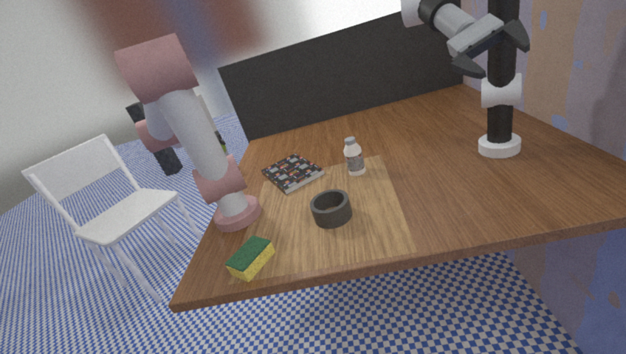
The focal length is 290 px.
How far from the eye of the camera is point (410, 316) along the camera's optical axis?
114.8cm

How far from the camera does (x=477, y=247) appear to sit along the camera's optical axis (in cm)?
53.3

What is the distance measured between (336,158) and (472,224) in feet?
1.651

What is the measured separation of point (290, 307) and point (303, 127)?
834 millimetres

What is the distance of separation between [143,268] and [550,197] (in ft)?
7.057

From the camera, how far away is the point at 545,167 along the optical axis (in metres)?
0.657

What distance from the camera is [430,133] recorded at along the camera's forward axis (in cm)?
95.6

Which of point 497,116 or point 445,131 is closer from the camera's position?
point 497,116

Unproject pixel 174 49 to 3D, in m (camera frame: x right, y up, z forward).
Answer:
(-0.245, 0.225, 0.516)

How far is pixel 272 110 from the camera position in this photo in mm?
1335

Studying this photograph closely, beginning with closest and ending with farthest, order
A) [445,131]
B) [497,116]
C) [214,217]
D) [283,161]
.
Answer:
1. [497,116]
2. [214,217]
3. [445,131]
4. [283,161]

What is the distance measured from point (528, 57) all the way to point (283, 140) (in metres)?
0.890

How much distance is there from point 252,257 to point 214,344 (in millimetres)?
931

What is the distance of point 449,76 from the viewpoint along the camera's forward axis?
1.256 m

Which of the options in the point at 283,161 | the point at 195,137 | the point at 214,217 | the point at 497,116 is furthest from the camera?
the point at 283,161

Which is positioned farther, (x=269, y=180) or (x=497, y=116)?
(x=269, y=180)

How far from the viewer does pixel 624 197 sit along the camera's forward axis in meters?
0.530

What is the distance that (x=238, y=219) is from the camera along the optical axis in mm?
767

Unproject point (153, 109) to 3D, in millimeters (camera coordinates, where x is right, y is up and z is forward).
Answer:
(-356, 151, 654)

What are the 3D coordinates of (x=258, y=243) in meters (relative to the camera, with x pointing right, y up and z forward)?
(-0.121, -0.148, 0.652)

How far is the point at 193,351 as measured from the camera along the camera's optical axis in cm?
128.6

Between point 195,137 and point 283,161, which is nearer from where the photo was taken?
point 195,137

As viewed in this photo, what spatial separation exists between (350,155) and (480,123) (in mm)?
445
